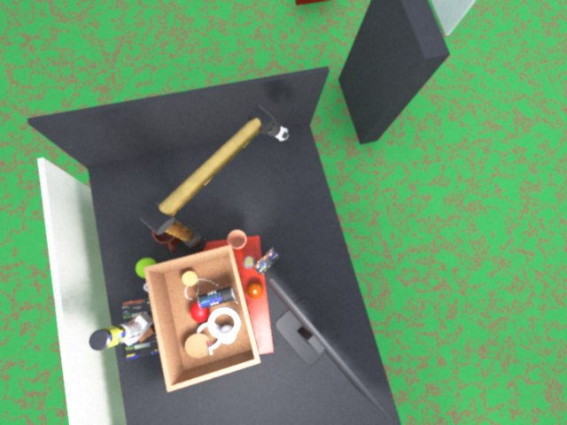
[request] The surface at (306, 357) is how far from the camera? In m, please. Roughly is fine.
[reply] 1.3
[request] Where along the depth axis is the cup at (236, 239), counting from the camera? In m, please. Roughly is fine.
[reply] 1.4
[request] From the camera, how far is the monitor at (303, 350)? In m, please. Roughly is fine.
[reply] 1.3
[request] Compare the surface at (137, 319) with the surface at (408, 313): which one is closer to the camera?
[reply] surface at (137, 319)
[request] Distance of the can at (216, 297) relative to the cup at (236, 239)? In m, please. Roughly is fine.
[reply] 0.3
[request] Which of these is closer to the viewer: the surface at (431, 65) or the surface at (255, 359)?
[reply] surface at (255, 359)
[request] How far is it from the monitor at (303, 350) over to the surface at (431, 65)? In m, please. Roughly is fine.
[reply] 1.4
